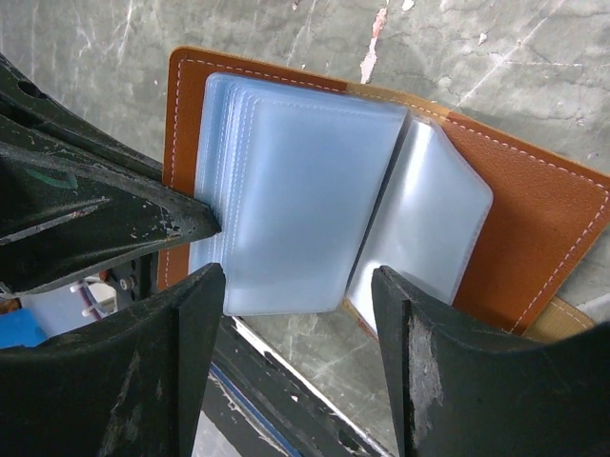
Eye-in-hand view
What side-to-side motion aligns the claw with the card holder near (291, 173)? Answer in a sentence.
The left/right gap between the gripper fingers and the card holder near (291, 173) measures 0.004 m to the left.
